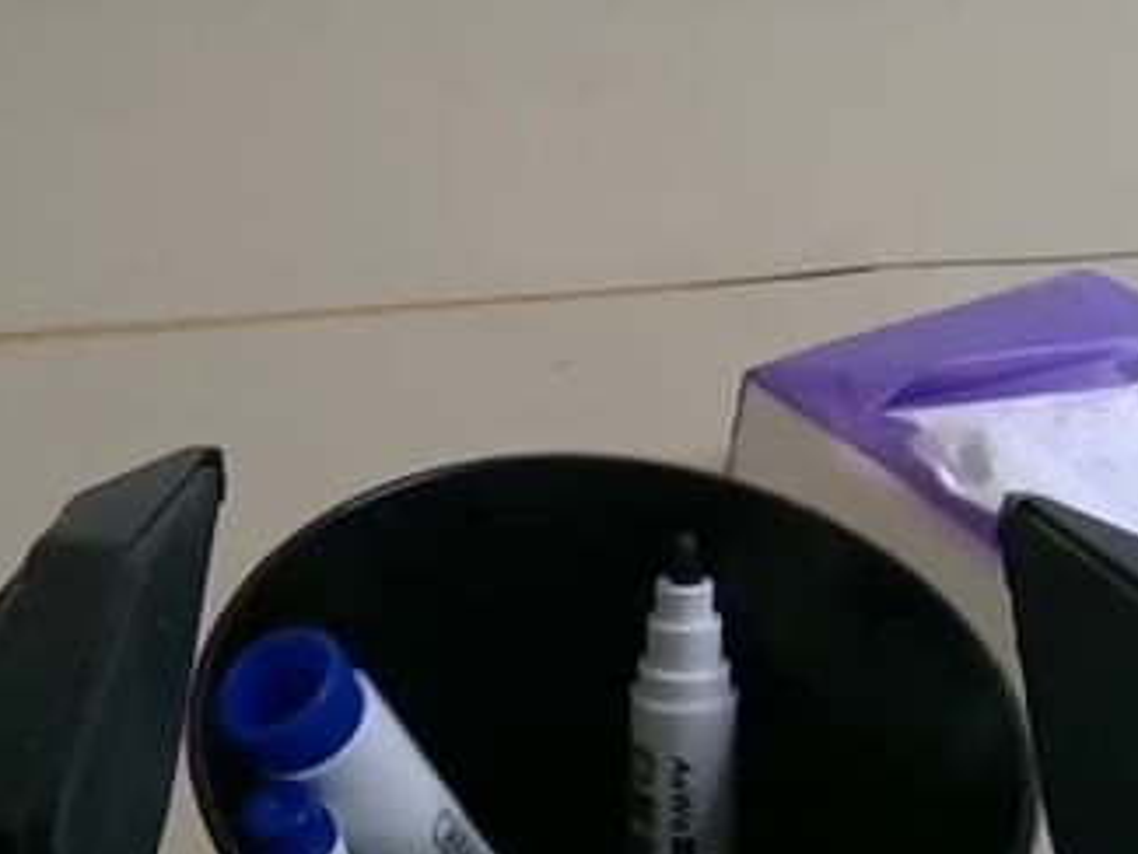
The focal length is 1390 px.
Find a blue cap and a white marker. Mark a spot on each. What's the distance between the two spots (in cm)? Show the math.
Blue cap: pixel (295, 705), depth ≈ 11.5 cm
White marker: pixel (684, 698), depth ≈ 13.3 cm
Difference in the image plane ≈ 3.5 cm
Depth difference = 13.3 - 11.5 = 1.8 cm
Distance = √(difference in the image plane² + depth difference²) = √(3.5² + 1.8²) = 3.9 cm
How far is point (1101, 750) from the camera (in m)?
0.101
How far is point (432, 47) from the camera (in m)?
0.613
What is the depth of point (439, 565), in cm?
15.0
